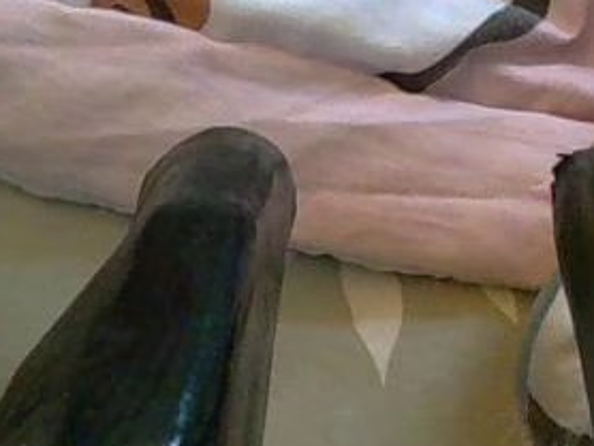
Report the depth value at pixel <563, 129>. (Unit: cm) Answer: Measured from the camera, pixel <563, 129> is 21.0 cm away.
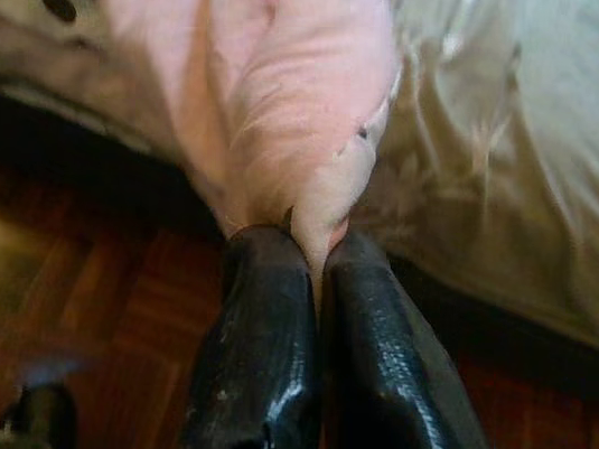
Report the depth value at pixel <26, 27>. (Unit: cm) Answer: Measured from the camera, pixel <26, 27> is 32.5 cm away.
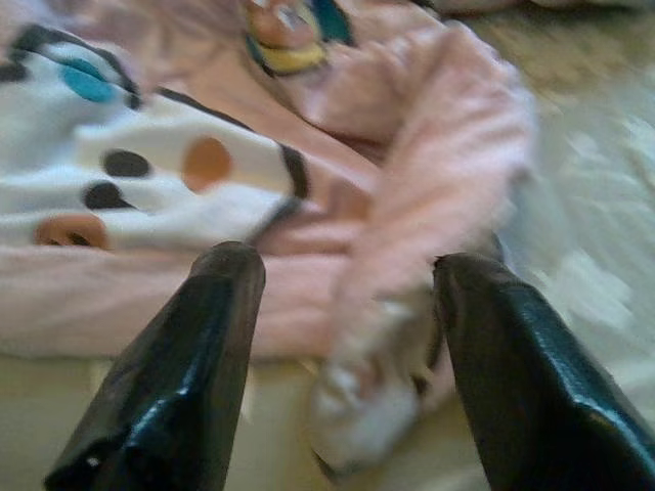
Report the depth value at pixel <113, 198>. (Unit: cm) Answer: Measured from the camera, pixel <113, 198> is 19.1 cm away.
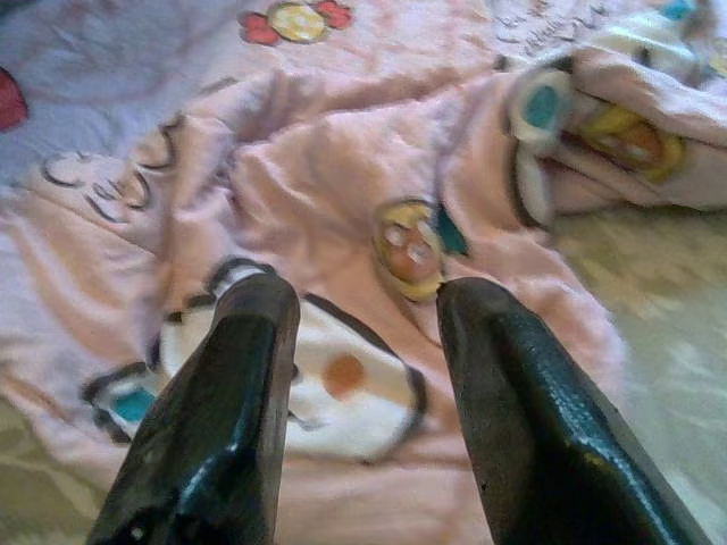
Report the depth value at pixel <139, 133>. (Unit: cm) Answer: Measured from the camera, pixel <139, 133> is 40.6 cm away.
